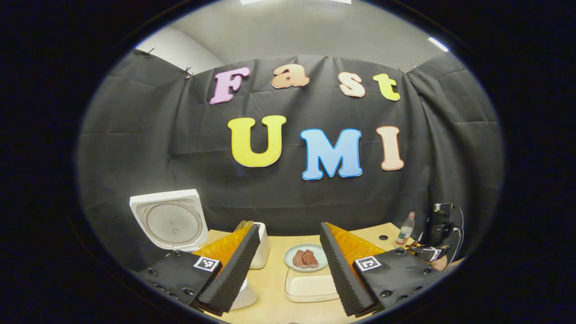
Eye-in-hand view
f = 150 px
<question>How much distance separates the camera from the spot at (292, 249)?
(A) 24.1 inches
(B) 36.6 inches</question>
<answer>A</answer>
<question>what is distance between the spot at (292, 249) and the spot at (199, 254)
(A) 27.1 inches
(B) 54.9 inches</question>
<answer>A</answer>
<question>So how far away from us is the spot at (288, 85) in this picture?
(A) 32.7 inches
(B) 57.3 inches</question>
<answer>A</answer>
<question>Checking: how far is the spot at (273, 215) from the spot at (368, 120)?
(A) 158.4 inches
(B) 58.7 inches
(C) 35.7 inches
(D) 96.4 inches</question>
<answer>C</answer>
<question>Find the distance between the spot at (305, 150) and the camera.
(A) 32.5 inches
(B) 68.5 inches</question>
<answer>A</answer>
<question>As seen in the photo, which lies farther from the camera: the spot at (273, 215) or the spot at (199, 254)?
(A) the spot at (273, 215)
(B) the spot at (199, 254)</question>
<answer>A</answer>
